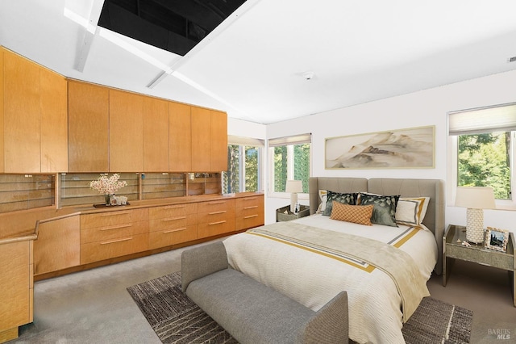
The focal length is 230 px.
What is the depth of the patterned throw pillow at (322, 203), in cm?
378.9
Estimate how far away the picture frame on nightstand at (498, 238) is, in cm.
241.2
